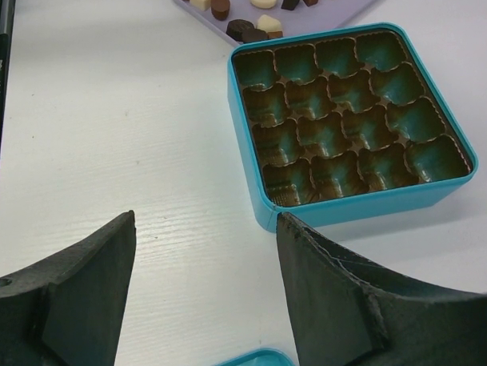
Is the lilac tray @ x=321, y=18 or the teal box @ x=357, y=152 located closer to the gripper's fingertips?
teal box

Horizontally in the photo, is the path from the chocolate @ x=221, y=4 to the lilac tray @ x=321, y=18 to the right or to the left?
right

For the chocolate @ x=221, y=4 to reach the teal box @ x=357, y=152, which vertical direction in the image does it need to move?
down

If the gripper travels 7 inches the way it's pointing, do its fingertips stop short of the point level with the chocolate @ x=221, y=4? Answer yes or no.
Yes

